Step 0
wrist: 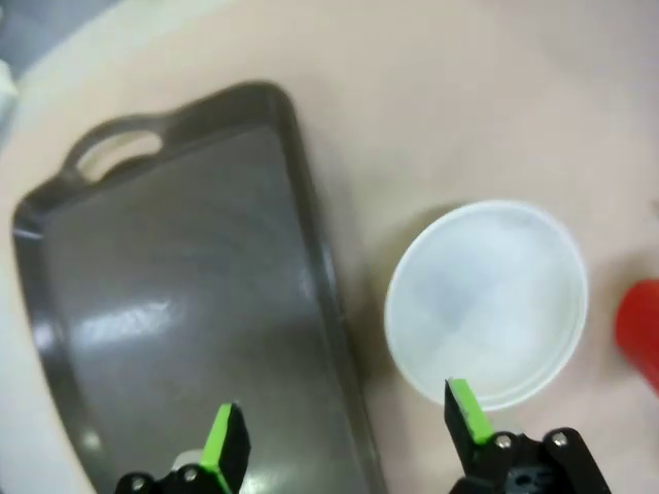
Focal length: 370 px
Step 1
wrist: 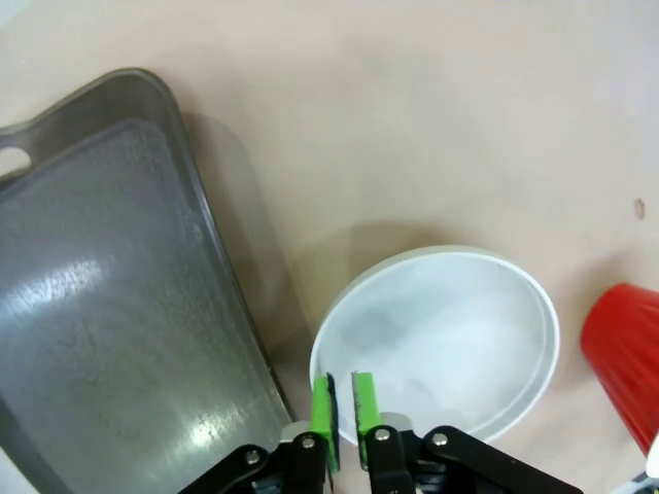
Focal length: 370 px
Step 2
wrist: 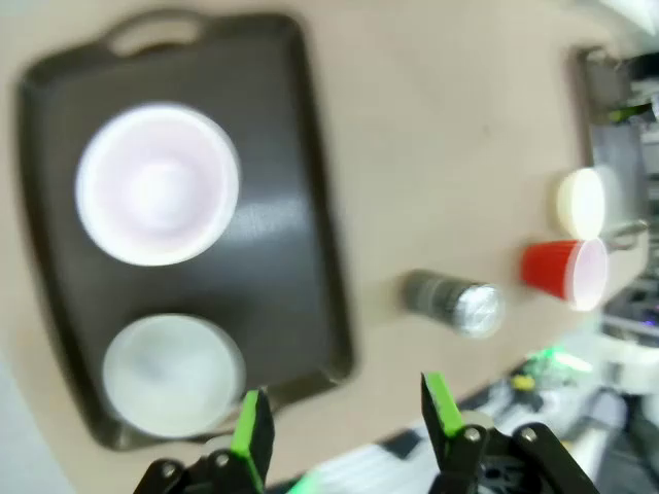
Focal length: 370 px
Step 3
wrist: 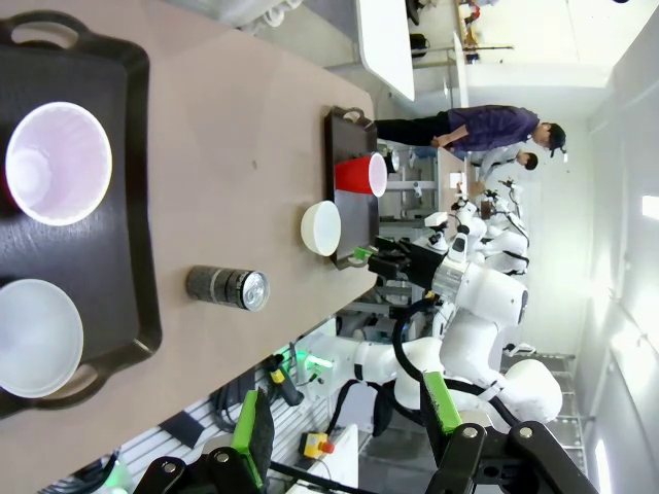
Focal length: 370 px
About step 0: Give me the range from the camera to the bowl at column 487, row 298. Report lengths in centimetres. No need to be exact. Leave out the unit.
23
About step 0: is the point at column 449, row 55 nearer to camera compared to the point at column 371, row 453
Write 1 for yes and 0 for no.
1
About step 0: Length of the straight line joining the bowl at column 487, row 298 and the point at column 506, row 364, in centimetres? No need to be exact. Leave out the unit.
5
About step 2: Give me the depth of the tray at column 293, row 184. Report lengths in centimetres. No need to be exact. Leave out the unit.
37
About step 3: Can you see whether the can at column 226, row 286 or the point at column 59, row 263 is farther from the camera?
can at column 226, row 286
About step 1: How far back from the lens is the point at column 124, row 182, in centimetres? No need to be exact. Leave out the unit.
16
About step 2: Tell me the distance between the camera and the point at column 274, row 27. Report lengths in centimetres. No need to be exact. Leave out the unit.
32
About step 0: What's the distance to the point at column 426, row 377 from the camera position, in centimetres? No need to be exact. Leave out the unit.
23
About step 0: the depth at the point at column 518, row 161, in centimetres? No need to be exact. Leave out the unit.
22
